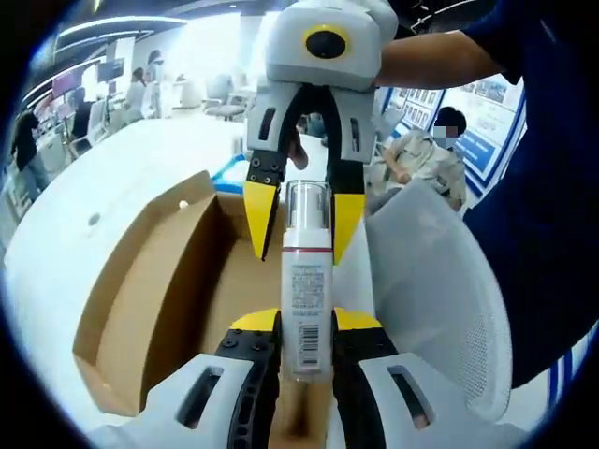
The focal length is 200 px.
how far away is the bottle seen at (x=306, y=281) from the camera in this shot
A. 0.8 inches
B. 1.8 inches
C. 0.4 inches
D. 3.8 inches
D. 3.8 inches

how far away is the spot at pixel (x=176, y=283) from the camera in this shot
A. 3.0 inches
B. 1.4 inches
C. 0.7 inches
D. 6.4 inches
D. 6.4 inches

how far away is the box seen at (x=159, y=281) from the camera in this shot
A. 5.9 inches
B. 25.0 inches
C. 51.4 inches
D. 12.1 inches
A. 5.9 inches

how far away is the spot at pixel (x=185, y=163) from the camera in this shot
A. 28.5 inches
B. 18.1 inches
B. 18.1 inches

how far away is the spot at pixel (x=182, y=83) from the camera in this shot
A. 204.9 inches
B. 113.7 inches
B. 113.7 inches

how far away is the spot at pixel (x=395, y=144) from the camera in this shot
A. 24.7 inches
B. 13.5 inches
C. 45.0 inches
C. 45.0 inches

